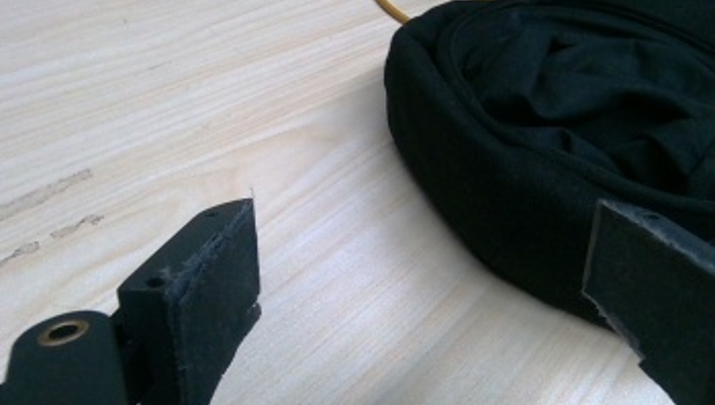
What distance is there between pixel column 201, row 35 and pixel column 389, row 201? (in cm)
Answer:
16.8 cm.
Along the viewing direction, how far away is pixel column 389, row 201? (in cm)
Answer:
21.2 cm.
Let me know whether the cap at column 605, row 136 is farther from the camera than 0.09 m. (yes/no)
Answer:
Yes.
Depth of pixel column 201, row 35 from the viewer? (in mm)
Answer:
281 mm.
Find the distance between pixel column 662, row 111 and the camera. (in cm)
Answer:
20.0 cm.
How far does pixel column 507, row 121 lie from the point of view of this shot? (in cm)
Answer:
20.5 cm.
